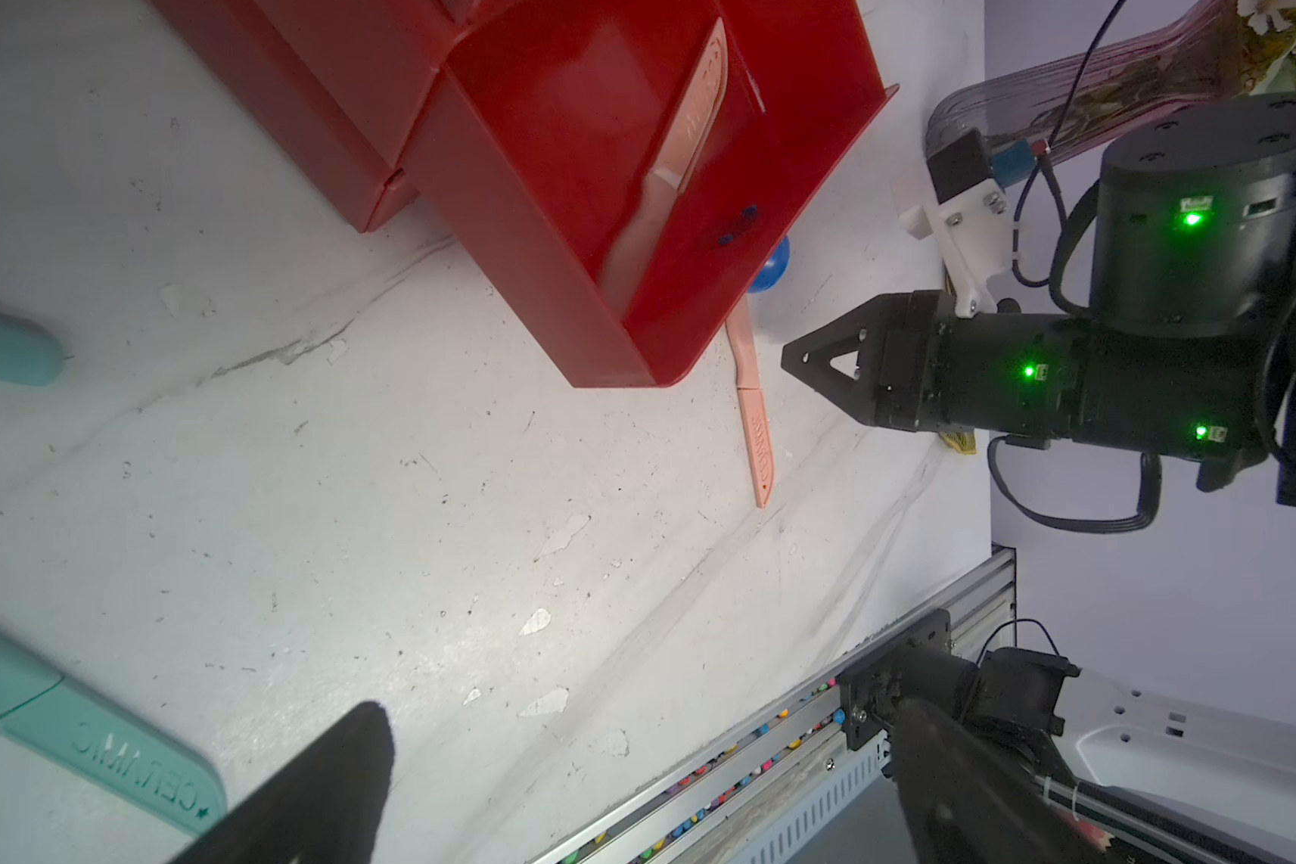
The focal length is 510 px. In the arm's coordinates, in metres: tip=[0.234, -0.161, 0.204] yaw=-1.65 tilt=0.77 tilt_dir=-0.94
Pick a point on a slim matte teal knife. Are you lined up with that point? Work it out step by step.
Slim matte teal knife: at (97, 738)
Going straight down, the gripper lands at: (418, 557)
Error right in the picture ≈ -0.108 m
Error up in the picture ≈ -0.047 m
Picture right, in the arm's axes = (cos(yaw), sin(yaw)) = (cos(-1.65), sin(-1.65)) = (-0.079, -0.997)
Picture up, in the arm's axes = (-sin(yaw), cos(yaw)) = (0.997, -0.079)
Move = error right × picture right + error up × picture up = -0.108 × (-0.079, -0.997) + (-0.047) × (0.997, -0.079) = (-0.038, 0.111) m
Target = tip + move = (0.234, -0.161) + (-0.038, 0.111) = (0.196, -0.050) m
Length of the move = √((-0.038)² + 0.111²) = 0.117 m
Lined up (within 0.02 m)? 0.117 ≥ 0.02, so no
